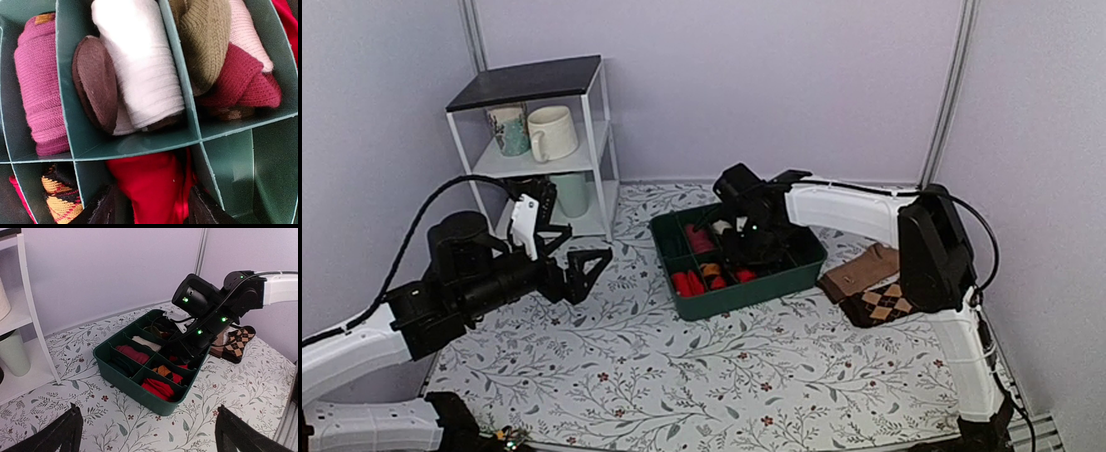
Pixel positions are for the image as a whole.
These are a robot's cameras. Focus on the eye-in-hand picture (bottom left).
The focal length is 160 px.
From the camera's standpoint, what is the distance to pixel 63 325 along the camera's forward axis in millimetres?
563

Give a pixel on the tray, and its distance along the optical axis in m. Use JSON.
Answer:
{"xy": [125, 382], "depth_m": 0.326}

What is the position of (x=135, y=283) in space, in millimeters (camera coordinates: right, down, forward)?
(-52, -238, 674)

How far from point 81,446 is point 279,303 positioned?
89.5cm

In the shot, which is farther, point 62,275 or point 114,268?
point 114,268

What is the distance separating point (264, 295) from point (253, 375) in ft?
1.12

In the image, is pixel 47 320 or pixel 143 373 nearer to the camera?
pixel 143 373

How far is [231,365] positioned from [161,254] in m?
0.56

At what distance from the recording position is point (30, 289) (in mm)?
213

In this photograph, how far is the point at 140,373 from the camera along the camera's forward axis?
36.1 cm

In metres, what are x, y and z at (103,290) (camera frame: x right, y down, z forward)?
(-0.176, -0.187, 0.596)

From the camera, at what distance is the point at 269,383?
42.4cm

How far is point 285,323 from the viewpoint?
0.55m

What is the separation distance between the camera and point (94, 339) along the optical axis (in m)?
0.53

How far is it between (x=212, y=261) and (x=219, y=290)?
0.65m

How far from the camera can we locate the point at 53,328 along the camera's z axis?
54.2cm

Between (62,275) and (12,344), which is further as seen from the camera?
(62,275)

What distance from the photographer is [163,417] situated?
1.095ft
